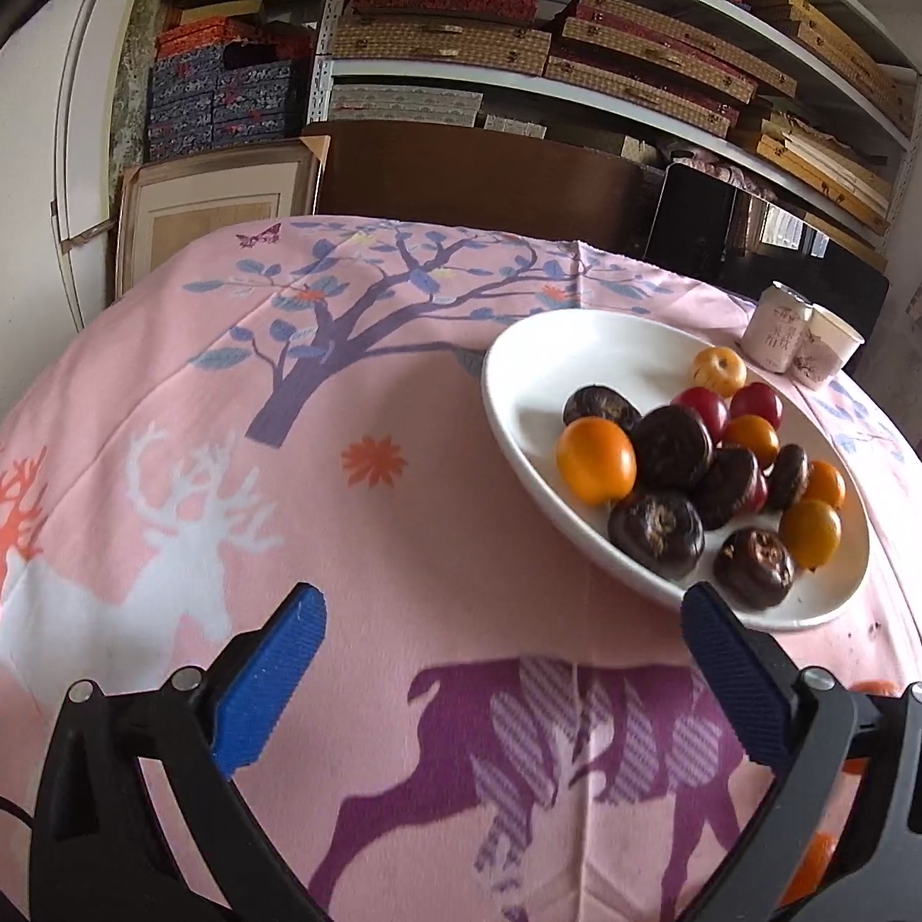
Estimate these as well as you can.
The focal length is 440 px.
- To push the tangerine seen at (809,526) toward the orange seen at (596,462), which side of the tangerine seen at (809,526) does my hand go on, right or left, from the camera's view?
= right
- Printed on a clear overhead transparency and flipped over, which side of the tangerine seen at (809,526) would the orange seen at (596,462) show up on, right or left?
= right
